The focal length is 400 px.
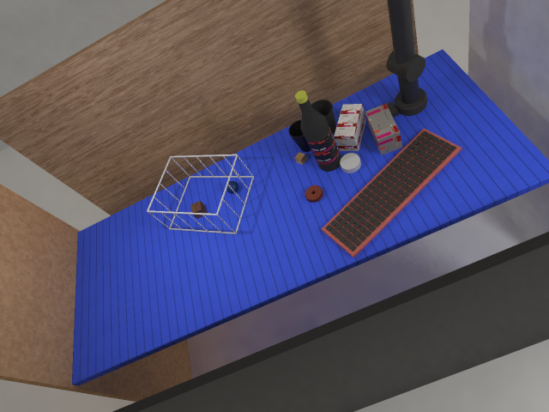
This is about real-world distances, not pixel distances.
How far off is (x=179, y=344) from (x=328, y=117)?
4.243ft

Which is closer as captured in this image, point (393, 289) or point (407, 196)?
point (407, 196)

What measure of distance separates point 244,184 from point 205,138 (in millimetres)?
453

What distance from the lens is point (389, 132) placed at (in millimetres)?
1159

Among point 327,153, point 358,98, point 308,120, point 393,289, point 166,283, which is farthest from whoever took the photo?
point 393,289

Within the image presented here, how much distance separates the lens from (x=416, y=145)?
1.177 m

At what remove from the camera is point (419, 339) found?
0.961 meters

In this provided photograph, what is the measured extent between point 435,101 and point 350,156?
1.039 ft

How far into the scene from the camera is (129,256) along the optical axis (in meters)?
1.403

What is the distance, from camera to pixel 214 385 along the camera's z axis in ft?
2.667

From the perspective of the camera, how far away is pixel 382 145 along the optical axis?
1185mm

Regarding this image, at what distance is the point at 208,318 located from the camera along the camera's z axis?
1.162 metres

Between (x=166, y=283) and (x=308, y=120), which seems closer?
(x=308, y=120)

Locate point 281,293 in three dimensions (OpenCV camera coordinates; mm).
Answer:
(20, 245, 1118)

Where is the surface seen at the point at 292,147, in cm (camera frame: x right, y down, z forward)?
(6.0, -20.1, 137.4)

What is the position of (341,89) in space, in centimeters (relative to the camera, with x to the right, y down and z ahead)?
(27.8, -48.0, 165.8)

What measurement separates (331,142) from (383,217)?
0.873 feet

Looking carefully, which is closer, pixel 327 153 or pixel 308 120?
pixel 308 120

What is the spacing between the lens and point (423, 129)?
3.926 feet

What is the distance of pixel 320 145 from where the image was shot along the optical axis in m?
1.158

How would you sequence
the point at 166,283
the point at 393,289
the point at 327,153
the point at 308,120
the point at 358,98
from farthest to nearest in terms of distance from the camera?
1. the point at 393,289
2. the point at 358,98
3. the point at 166,283
4. the point at 327,153
5. the point at 308,120

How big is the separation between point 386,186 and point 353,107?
28.6 cm

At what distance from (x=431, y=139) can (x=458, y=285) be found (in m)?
0.567
